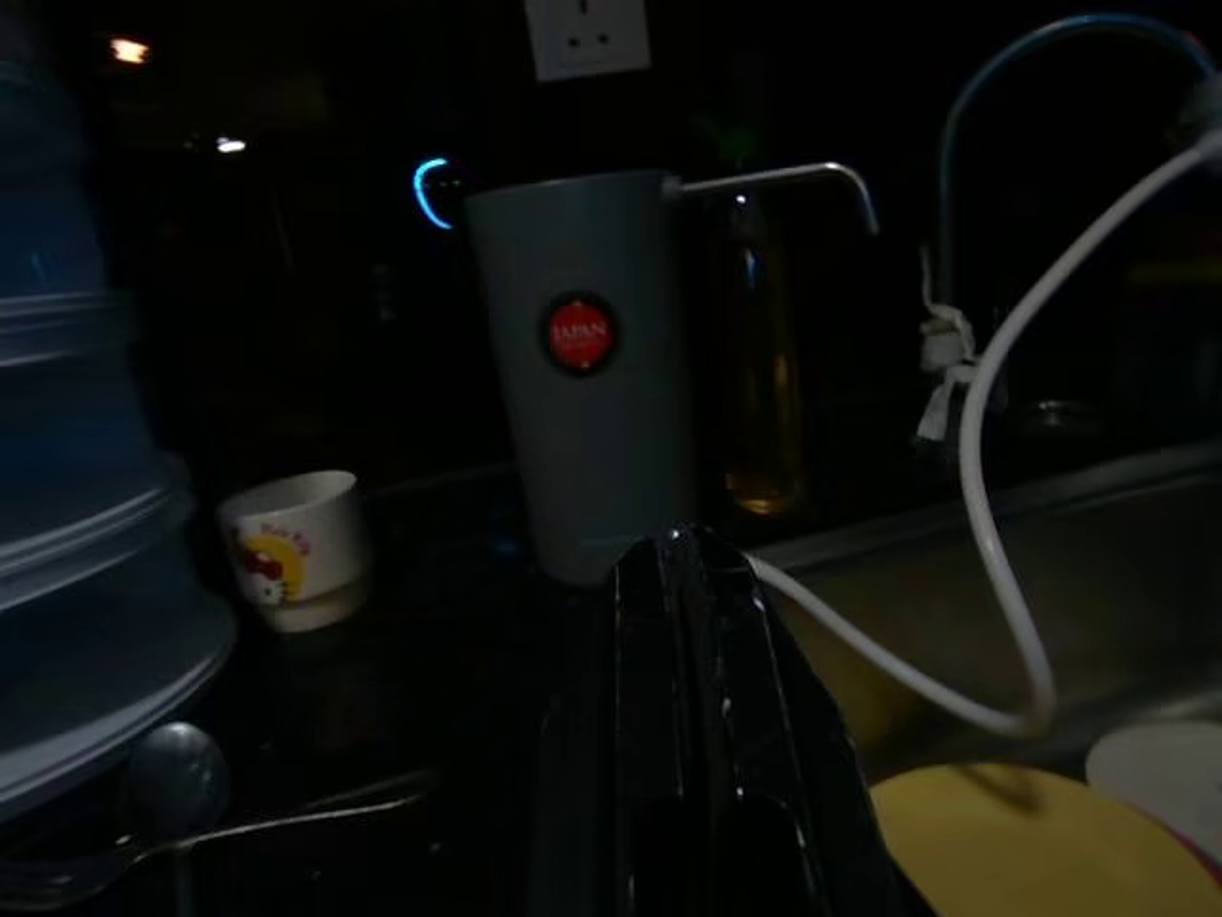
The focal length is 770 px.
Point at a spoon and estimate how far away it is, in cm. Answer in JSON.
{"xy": [182, 782], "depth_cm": 33.4}
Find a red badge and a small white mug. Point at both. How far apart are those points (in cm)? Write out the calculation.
Red badge: pixel (583, 363), depth ≈ 43.0 cm
Small white mug: pixel (298, 543), depth ≈ 44.7 cm
Difference across the image ≈ 19.6 cm
Depth difference = 44.7 - 43.0 = 1.7 cm
Straight-line distance = √(difference across the image² + depth difference²) = √(19.6² + 1.7²) = 19.7 cm
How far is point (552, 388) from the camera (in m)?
0.439
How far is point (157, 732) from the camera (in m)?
0.354
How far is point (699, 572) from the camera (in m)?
0.088
